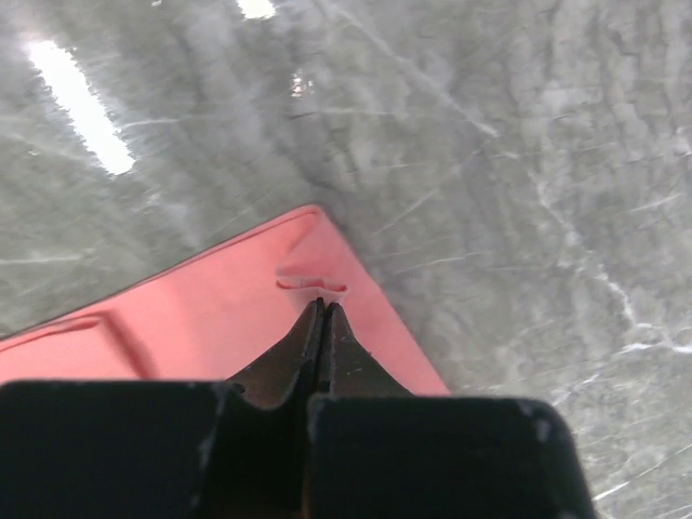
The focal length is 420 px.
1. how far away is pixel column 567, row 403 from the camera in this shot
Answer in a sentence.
Pixel column 567, row 403 has a depth from the camera of 26.7 centimetres.
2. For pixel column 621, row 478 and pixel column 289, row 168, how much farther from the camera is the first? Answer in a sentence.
The depth gap between pixel column 289, row 168 and the farther pixel column 621, row 478 is 14.6 centimetres.
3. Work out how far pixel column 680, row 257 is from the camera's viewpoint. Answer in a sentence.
The estimated depth of pixel column 680, row 257 from the camera is 23.2 centimetres.
